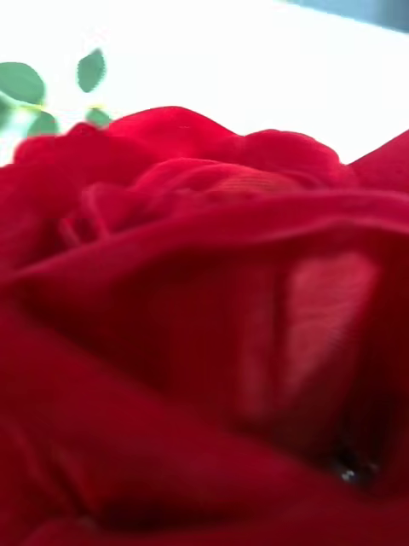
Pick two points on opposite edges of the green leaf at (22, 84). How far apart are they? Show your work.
Physical size ≈ 2.8 cm
Edge pixels: (22, 63), (22, 101)
Size in the image = 101 - 63 = 38 px
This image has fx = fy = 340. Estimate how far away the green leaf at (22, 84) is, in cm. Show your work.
Depth = focal length × physical size / size in the image = 340 × 2.8 / 38 = 25.1 cm
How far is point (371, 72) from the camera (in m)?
0.365
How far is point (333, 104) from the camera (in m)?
0.353
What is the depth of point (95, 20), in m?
0.273
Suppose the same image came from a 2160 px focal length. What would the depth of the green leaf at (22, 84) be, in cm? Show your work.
Depth = focal length × physical size / size in the image = 2160 × 2.8 / 38 = 159.2 cm
